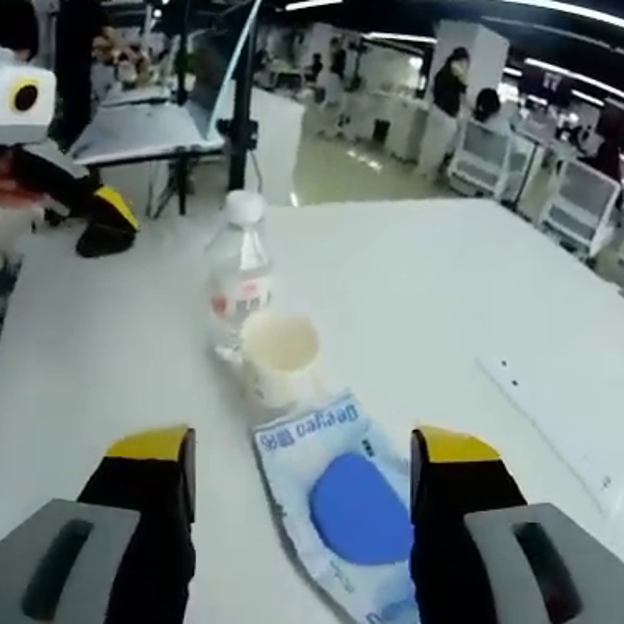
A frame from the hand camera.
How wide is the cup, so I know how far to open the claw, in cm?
5.9 centimetres
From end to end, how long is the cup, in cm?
8.5 centimetres
